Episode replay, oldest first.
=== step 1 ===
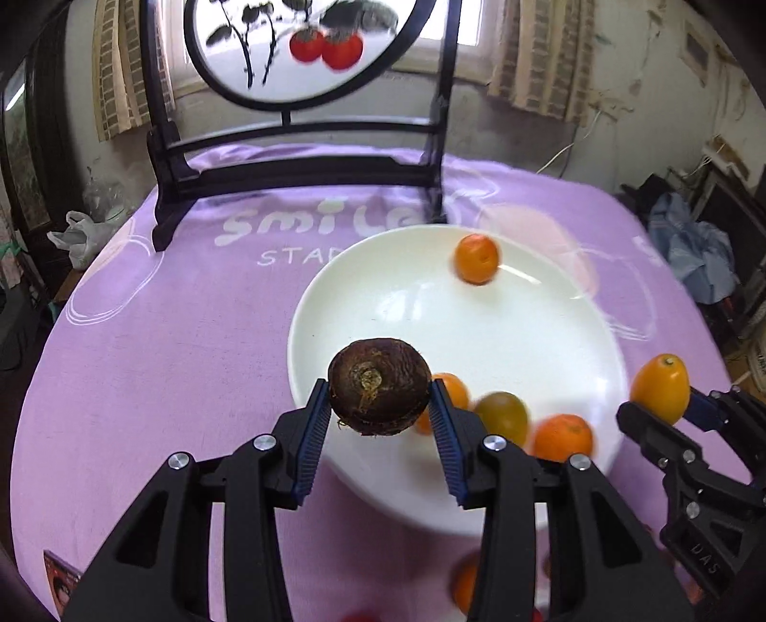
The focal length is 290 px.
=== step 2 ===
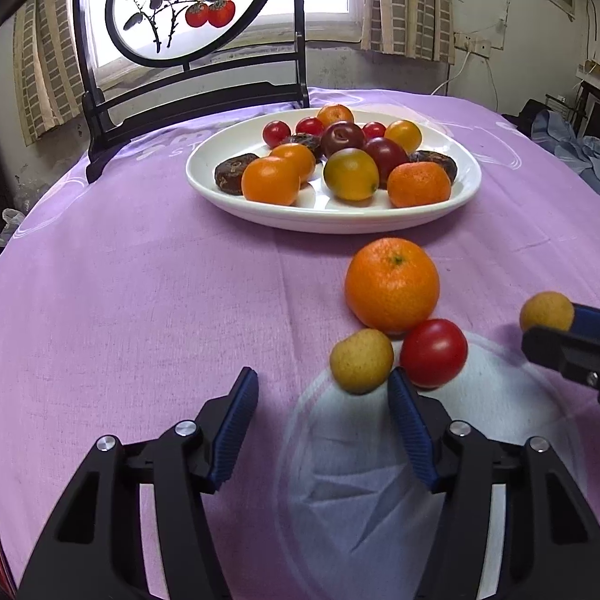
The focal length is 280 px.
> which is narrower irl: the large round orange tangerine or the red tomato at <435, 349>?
The red tomato
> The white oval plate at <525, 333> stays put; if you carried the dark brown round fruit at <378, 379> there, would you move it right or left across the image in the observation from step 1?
Right
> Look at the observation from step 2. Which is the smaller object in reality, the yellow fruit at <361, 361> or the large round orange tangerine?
The yellow fruit
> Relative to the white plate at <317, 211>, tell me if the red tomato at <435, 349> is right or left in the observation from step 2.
Right
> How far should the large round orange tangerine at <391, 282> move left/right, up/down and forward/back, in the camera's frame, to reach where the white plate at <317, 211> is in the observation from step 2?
3.1 cm left, 3.8 cm up, 2.6 cm forward
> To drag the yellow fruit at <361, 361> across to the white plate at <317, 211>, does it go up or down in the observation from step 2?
Up
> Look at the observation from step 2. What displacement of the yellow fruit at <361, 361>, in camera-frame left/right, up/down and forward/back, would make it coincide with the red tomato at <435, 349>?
3.0 cm right, 0.5 cm up, 0.4 cm back
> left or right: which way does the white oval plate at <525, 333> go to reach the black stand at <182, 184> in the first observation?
Left
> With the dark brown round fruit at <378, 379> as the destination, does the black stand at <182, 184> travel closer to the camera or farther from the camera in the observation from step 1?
Closer
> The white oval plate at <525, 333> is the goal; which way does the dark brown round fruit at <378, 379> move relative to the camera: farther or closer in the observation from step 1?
Farther
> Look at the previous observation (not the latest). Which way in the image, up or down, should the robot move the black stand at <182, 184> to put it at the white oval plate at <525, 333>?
Down
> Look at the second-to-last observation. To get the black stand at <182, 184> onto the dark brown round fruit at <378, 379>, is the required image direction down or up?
Down
